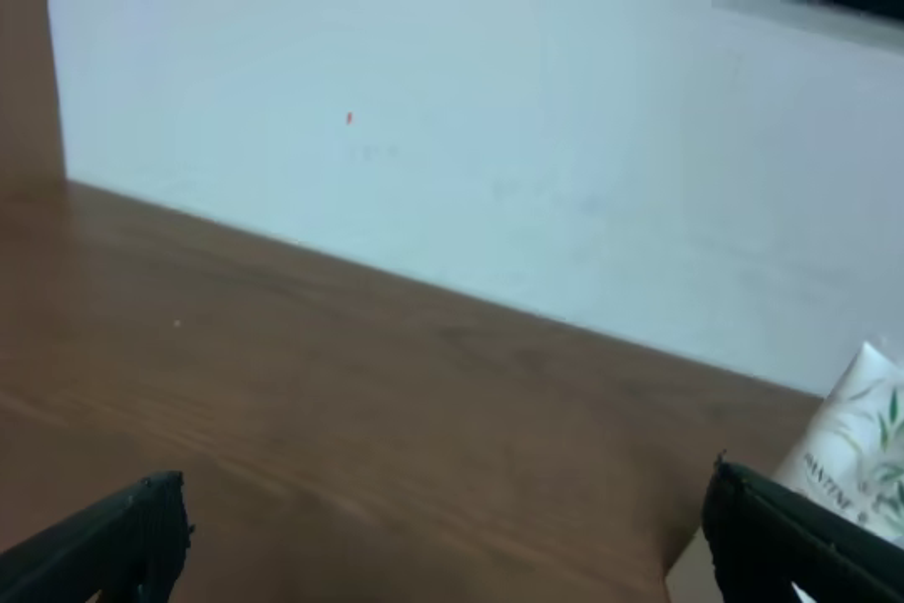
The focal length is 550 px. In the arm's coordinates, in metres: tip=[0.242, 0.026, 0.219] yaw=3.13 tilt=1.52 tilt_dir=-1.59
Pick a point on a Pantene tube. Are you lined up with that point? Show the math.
Pantene tube: at (876, 461)
Spot straight below the gripper: below the picture
Gap right in the picture ≈ 0.223 m
Gap up in the picture ≈ 0.114 m
Picture right, in the arm's axes = (cos(yaw), sin(yaw)) = (cos(3.13), sin(3.13)) = (-1.000, 0.012)
Picture up, in the arm's axes = (-sin(yaw), cos(yaw)) = (-0.012, -1.000)
Move = gap right × picture right + gap up × picture up = 0.223 × (-1.000, 0.012) + 0.114 × (-0.012, -1.000) = (-0.224, -0.111) m
New position = tip + move = (0.242, 0.026) + (-0.224, -0.111) = (0.018, -0.085) m
Length of the move = √((-0.224)² + (-0.111)²) = 0.250 m
Lined up (within 0.02 m)? 0.250 ≥ 0.02, so no
